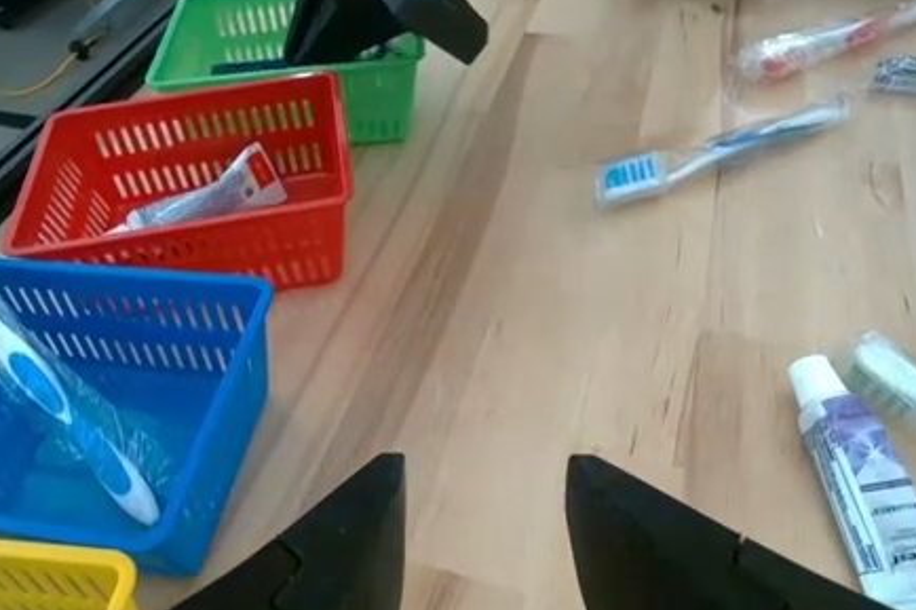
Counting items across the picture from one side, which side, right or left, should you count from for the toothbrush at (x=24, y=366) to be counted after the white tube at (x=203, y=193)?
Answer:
right
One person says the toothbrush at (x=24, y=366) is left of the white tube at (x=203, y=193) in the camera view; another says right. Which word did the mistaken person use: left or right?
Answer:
right
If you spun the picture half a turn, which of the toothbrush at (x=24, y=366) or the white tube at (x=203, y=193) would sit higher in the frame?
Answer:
the toothbrush
